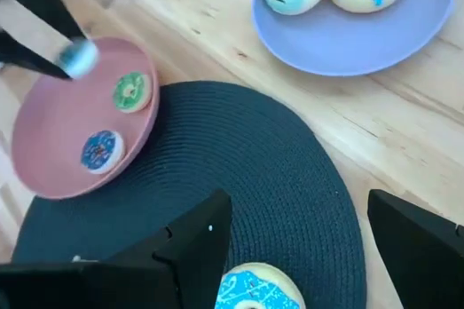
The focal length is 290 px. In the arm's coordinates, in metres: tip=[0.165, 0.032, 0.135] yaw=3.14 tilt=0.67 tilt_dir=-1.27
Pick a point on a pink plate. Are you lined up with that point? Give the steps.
Pink plate: pixel (68, 110)
Going straight down, the gripper lands at: (324, 218)
Offset right in the image ≈ -0.311 m
Offset up in the image ≈ 0.136 m
Image right, in the arm's axes = (cos(yaw), sin(yaw)) = (cos(3.14), sin(3.14)) = (-1.000, 0.002)
Image up, in the arm's axes = (-sin(yaw), cos(yaw)) = (-0.002, -1.000)
Move = offset right × image right + offset up × image up = -0.311 × (-1.000, 0.002) + 0.136 × (-0.002, -1.000) = (0.311, -0.137) m
Target = tip + move = (0.165, 0.032) + (0.311, -0.137) = (0.476, -0.105) m
Length of the move = √(0.311² + (-0.137)²) = 0.340 m
Lined up (within 0.02 m)? 0.340 ≥ 0.02, so no
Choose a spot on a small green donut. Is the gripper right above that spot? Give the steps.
Small green donut: pixel (133, 91)
Going straight down, the gripper lands at: (324, 218)
Offset right in the image ≈ -0.202 m
Offset up in the image ≈ 0.140 m
Image right, in the arm's axes = (cos(yaw), sin(yaw)) = (cos(3.14), sin(3.14)) = (-1.000, 0.002)
Image up, in the arm's axes = (-sin(yaw), cos(yaw)) = (-0.002, -1.000)
Move = offset right × image right + offset up × image up = -0.202 × (-1.000, 0.002) + 0.140 × (-0.002, -1.000) = (0.202, -0.140) m
Target = tip + move = (0.165, 0.032) + (0.202, -0.140) = (0.367, -0.108) m
Length of the move = √(0.202² + (-0.140)²) = 0.246 m
Lined up (within 0.02 m)? 0.246 ≥ 0.02, so no
